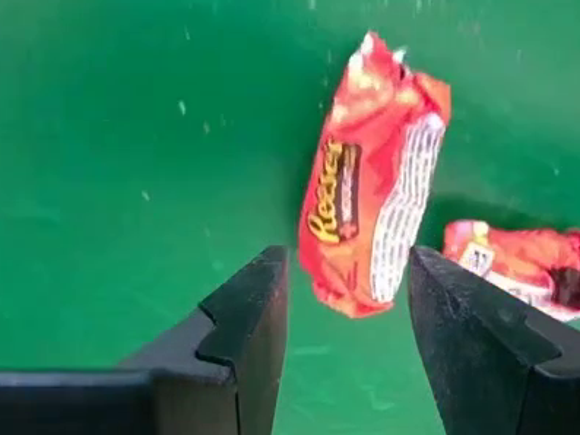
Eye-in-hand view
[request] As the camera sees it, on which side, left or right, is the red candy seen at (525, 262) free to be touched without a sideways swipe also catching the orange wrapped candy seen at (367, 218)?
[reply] right
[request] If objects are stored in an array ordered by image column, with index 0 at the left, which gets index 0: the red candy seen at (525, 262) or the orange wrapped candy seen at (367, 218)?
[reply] the orange wrapped candy
